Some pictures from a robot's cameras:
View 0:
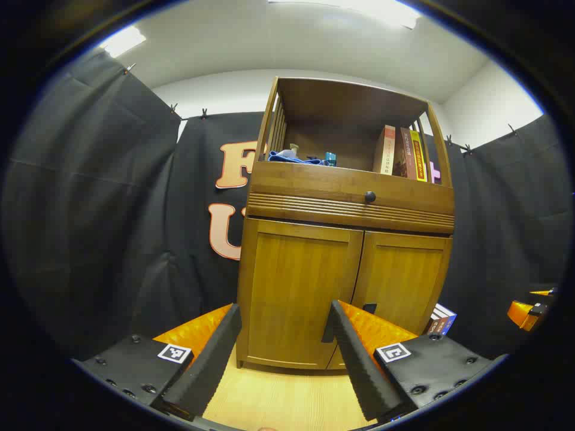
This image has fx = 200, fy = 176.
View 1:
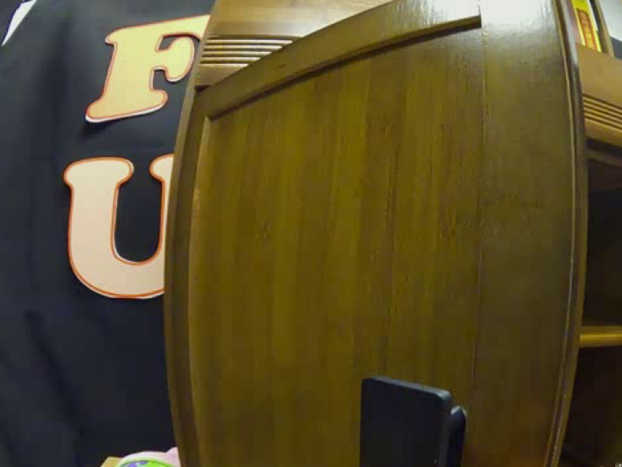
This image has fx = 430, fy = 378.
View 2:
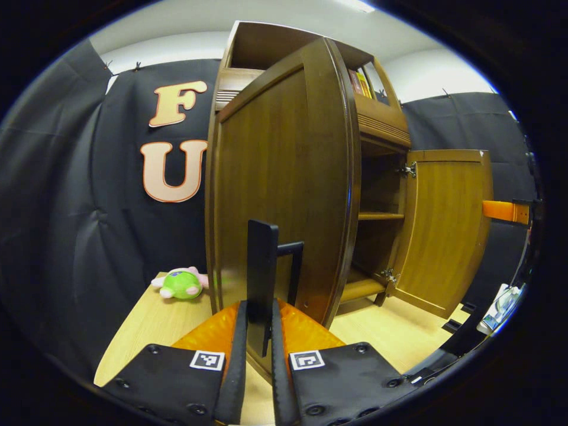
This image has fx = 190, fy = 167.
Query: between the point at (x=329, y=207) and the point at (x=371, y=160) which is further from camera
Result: point at (x=371, y=160)
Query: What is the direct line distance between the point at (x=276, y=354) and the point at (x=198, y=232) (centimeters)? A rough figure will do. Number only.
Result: 86
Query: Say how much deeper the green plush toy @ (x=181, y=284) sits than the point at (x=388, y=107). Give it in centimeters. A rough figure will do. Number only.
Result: 14
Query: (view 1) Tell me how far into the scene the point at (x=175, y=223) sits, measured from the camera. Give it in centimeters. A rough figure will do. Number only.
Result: 34
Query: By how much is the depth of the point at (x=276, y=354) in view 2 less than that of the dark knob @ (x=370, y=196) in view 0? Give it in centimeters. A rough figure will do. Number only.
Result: 34
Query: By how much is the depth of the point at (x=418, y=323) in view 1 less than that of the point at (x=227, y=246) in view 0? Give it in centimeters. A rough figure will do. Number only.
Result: 82
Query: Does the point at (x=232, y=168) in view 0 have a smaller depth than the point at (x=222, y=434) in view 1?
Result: no
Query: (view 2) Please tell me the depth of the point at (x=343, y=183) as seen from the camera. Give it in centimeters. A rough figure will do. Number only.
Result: 12
